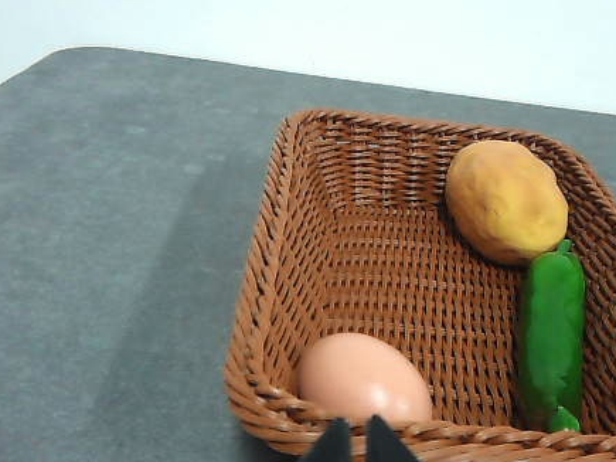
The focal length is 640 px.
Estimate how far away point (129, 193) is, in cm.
42.7
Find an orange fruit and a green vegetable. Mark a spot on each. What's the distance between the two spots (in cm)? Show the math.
Orange fruit: pixel (506, 201), depth ≈ 35.7 cm
Green vegetable: pixel (552, 330), depth ≈ 29.7 cm
Offset in the image plane ≈ 6.7 cm
Depth offset = 35.7 - 29.7 = 6.0 cm
Total distance = sqrt(offset in the image plane^2 + depth offset^2) = sqrt(6.7^2 + 6.0^2) = 9.0 cm
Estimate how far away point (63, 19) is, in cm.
65.4
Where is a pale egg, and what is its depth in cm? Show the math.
Location: (366, 380)
Edges: (299, 375), (423, 380)
Span in the image = sqrt((423 - 299)^2 + (380 - 375)^2) = 124 px
Real span ≈ 4.8 cm
Depth = focal length * real span / span in the image = 640 * 4.8 / 124 = 24.8 cm
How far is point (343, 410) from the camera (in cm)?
22.9
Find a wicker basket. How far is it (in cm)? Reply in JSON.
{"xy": [305, 210], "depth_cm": 35.1}
